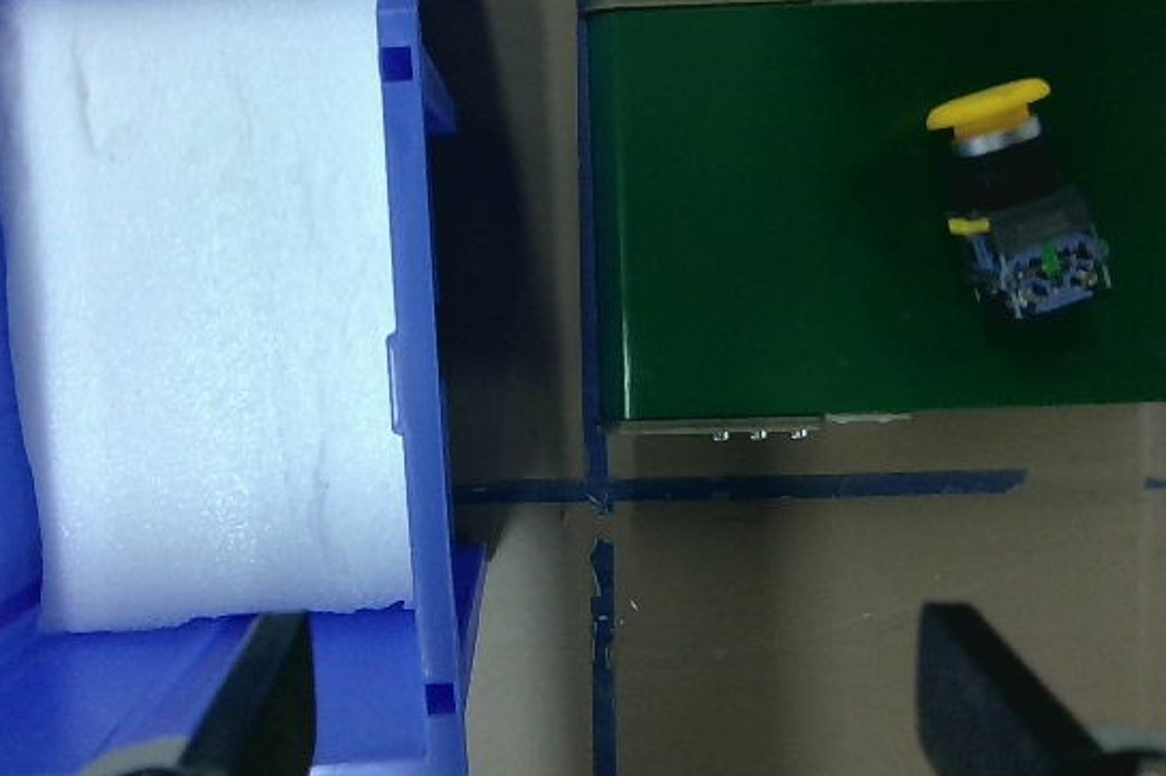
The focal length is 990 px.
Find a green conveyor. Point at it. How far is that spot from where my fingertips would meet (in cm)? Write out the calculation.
Where the fingertips would meet: pixel (607, 630), depth ≈ 16.0 cm
Green conveyor: pixel (777, 261), depth ≈ 35.3 cm
Ahead = object depth - fingertip depth = 35.3 - 16.0 = 19.3 cm
Right of the fingertips ≈ 7.6 cm
Down from the fingertips ≈ -6.2 cm
Straight-line distance = √(ahead² + right² + down²) = √(19.3² + 7.6² + (-6.2)²) = 21.6 cm
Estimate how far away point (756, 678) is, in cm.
43.0
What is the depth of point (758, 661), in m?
0.43
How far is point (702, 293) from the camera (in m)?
0.35
